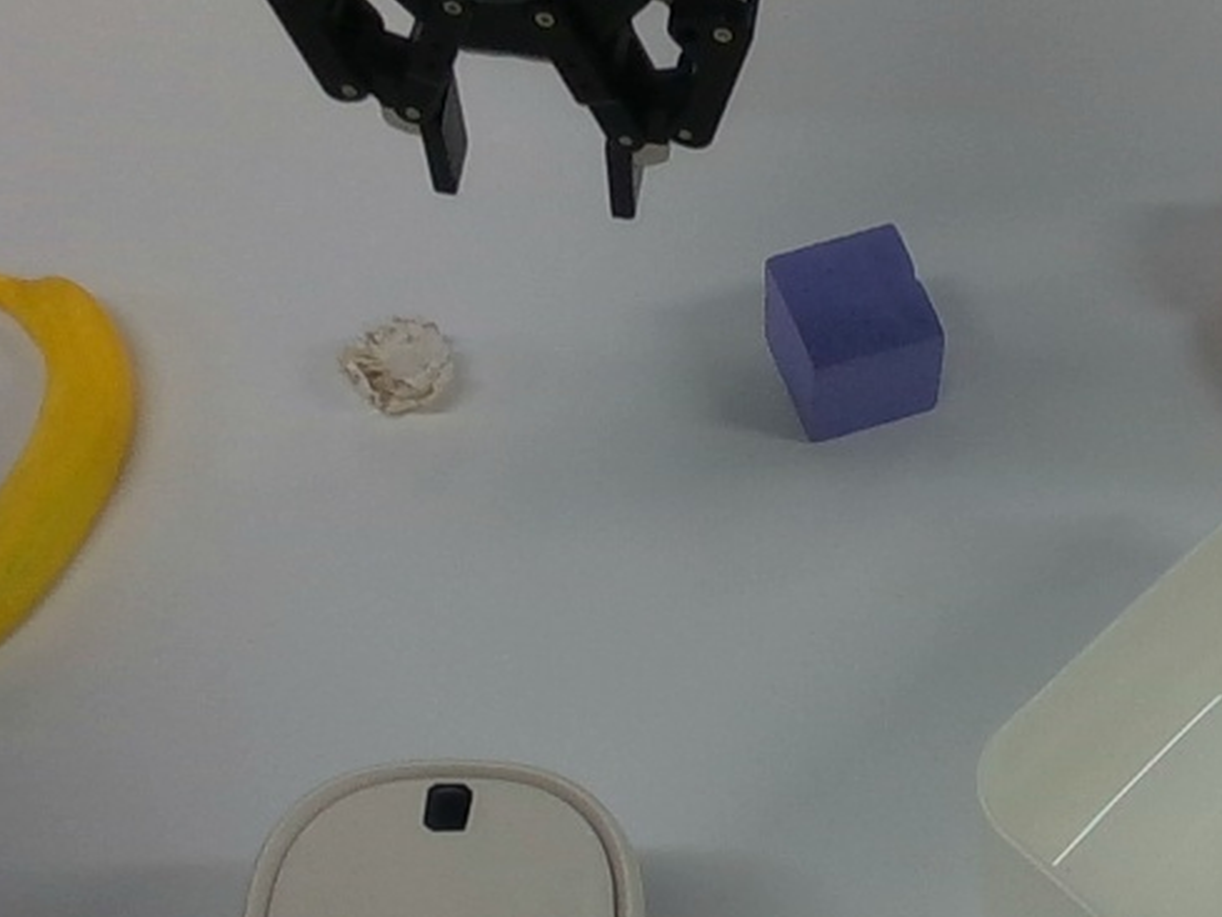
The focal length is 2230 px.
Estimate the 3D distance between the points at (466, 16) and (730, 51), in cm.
7.3
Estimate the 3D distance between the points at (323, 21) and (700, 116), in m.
0.109
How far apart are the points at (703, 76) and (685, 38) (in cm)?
1.5
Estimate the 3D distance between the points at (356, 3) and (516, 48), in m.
0.057
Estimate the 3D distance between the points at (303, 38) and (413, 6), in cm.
4.0
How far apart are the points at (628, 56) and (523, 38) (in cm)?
3.3
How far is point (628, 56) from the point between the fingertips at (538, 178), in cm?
7.2
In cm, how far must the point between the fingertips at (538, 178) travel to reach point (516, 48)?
7.5
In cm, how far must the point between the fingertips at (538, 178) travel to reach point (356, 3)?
8.0
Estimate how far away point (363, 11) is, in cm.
65.5
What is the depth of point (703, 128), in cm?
65.3
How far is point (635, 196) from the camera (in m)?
0.697
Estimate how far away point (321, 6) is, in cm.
62.6
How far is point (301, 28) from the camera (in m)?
0.635
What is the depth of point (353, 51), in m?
0.648
